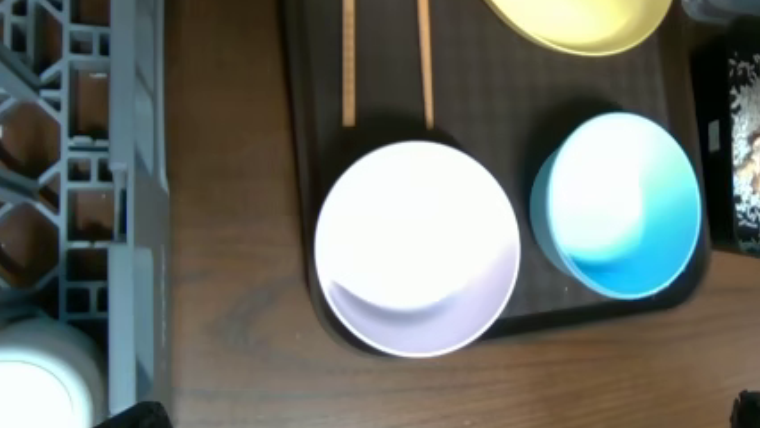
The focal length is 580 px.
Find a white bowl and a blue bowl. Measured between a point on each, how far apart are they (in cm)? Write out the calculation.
White bowl: at (416, 250), depth ≈ 36.4 cm
Blue bowl: at (614, 198), depth ≈ 41.2 cm
Gap in the image plane ≈ 14.3 cm
Depth gap = 41.2 − 36.4 = 4.8 cm
Straight-line distance = √(gap in the image plane² + depth gap²) = √(14.3² + 4.8²) = 15.1 cm
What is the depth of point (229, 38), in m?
0.34
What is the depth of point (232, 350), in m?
0.33
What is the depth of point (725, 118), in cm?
43.0
